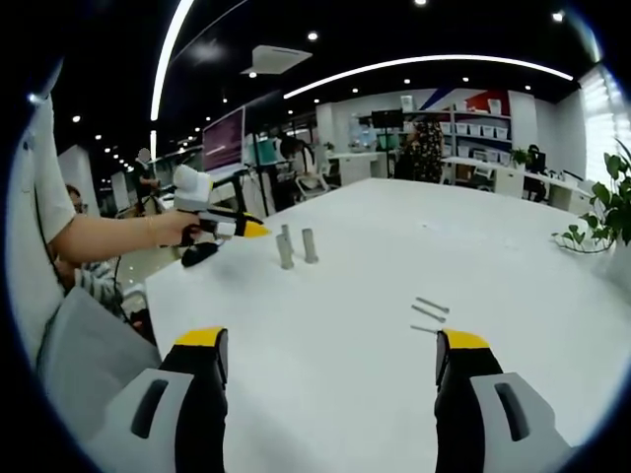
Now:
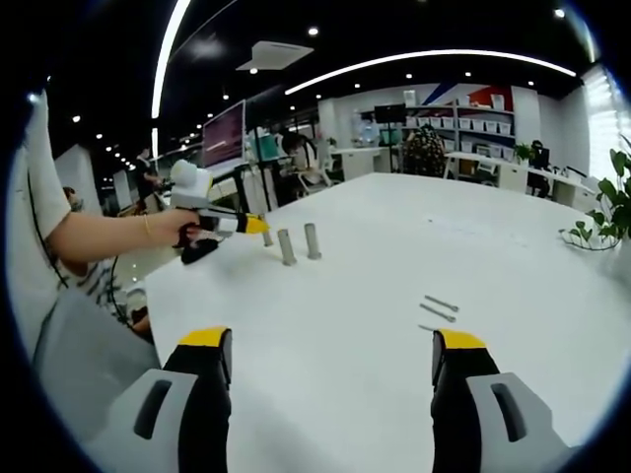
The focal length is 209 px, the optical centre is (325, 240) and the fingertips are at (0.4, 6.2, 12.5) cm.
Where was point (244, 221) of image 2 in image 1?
[242, 225]
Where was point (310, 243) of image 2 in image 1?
[307, 248]
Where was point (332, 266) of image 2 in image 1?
[328, 270]
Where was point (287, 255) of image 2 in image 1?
[285, 259]
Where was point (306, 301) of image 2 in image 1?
[303, 302]
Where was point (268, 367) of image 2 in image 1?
[265, 366]
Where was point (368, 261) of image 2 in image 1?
[363, 265]
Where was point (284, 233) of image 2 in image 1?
[282, 237]
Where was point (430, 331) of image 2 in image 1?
[429, 332]
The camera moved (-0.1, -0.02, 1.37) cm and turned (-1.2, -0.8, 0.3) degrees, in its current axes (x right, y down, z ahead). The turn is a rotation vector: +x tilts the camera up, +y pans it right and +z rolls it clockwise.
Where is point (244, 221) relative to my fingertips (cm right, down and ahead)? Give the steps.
Same point in image 1: (242, 225)
Lens distortion: small
With the camera's turn undone = (242, 225) rotated by (1.2, 0.8, -0.3) degrees = (245, 221)
Parallax in x = 245 − 244 = 1 px, too small to triangulate
Estimated depth ≈ 33.3 cm
Right of the camera ≈ -13.8 cm
Down from the camera ≈ -3.2 cm
From the fingertips = (right, down, depth) − fingertips = (-13.8, -3.2, 33.3) − (0.4, 6.2, 12.5) = (-14.2, -9.4, 20.8) cm
Would the fingertips close on that exact spot? no
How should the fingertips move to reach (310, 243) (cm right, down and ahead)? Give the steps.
Same point in image 1: (307, 248)
Lens distortion: small
With the camera's turn undone = (307, 248) rotated by (1.2, 0.8, -0.3) degrees = (310, 244)
Parallax in y = 244 − 243 = 1 px, too small to triangulate
Estimated depth ≈ 37.5 cm
Right of the camera = (x − centre x) × depth ÷ focal length = (310 − 325) × 37.5 ÷ 209 = -2.7 cm
Down from the camera = (y − centre y) × depth ÷ focal length = (243 − 240) × 37.5 ÷ 209 = 0.5 cm
From the fingertips = (right, down, depth) − fingertips = (-2.7, 0.5, 37.5) − (0.4, 6.2, 12.5) = (-3.1, -5.7, 25.0) cm
Would the fingertips close on that exact spot? no
